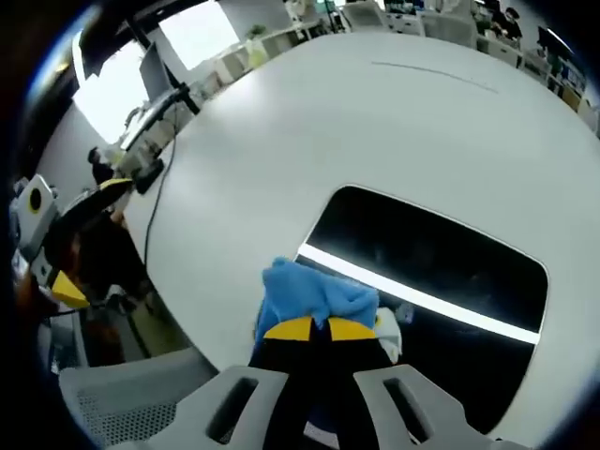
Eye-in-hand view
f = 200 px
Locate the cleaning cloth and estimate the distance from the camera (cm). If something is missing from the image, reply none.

x=314, y=295, 11.3 cm

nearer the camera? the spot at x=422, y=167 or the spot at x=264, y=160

the spot at x=422, y=167

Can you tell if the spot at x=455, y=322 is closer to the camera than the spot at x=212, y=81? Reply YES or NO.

YES

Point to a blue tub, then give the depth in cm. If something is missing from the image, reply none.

none

